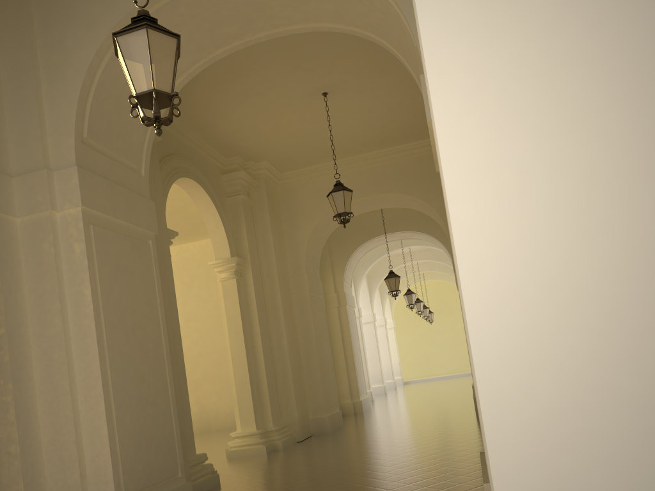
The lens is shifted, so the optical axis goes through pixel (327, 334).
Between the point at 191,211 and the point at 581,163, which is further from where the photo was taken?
the point at 191,211

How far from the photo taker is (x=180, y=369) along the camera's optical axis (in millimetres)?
8741

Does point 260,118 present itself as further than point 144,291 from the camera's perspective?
Yes

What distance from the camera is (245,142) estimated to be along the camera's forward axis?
39.2 feet

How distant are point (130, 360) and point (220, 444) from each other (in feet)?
30.4

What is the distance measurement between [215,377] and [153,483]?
13314 millimetres

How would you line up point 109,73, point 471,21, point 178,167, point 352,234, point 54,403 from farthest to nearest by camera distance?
point 352,234 → point 178,167 → point 109,73 → point 54,403 → point 471,21

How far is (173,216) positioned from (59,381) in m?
11.8

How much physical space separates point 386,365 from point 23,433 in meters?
26.2

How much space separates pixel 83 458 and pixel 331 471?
397 cm

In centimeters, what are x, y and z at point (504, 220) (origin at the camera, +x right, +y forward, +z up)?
(14, 43, 9)

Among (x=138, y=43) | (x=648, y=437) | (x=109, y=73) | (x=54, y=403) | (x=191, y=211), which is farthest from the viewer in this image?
(x=191, y=211)

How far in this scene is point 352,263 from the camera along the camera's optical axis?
18983 millimetres

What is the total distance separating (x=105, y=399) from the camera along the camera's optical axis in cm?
568

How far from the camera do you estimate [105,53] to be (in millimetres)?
5917

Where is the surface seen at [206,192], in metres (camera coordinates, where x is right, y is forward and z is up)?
(-2.47, 11.46, 2.91)

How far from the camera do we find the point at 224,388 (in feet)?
63.5

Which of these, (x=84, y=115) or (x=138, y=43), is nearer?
(x=138, y=43)

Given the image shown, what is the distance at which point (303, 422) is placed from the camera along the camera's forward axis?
1334 cm

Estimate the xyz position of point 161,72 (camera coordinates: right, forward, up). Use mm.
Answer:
(-1112, 3751, 1757)

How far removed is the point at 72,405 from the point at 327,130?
27.8ft

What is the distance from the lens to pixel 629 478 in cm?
40

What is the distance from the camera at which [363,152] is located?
13465 mm
